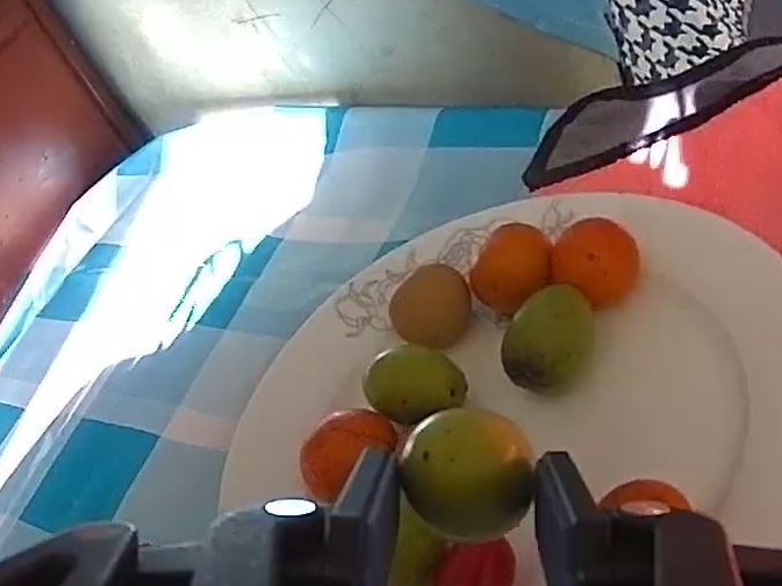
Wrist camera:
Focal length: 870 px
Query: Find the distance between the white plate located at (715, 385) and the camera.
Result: Approx. 25.2 cm.
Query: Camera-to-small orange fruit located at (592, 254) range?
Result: Approx. 28.0 cm.
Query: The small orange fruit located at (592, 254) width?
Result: Approx. 2.8 cm.
